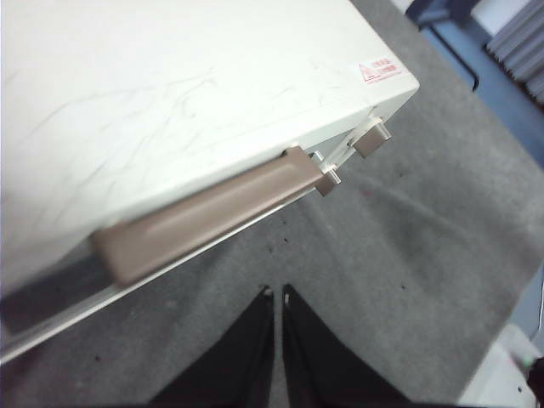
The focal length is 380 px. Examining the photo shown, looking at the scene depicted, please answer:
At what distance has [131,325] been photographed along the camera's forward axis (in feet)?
1.085

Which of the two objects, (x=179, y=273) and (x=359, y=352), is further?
(x=359, y=352)

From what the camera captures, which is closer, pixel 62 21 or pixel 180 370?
pixel 62 21

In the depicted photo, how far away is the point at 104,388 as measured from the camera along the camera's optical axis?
0.302 meters

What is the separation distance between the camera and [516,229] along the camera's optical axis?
2.144 ft

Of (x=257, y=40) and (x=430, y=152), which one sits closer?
(x=257, y=40)

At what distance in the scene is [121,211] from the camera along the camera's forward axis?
167mm

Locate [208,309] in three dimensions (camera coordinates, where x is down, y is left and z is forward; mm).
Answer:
(100, 66, 365)

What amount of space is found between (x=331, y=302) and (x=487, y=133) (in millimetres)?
549

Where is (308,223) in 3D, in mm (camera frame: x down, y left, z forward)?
(23, -36, 466)

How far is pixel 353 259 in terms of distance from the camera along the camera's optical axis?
0.469m

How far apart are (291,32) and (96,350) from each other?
288 mm

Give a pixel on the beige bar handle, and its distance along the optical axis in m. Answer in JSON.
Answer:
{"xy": [213, 213], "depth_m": 0.194}

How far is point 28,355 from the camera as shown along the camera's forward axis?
290 mm

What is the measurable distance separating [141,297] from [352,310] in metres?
0.226

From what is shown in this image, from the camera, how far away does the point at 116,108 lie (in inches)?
7.27

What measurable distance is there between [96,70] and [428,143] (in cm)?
58.5

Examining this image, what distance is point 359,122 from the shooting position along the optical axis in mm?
300
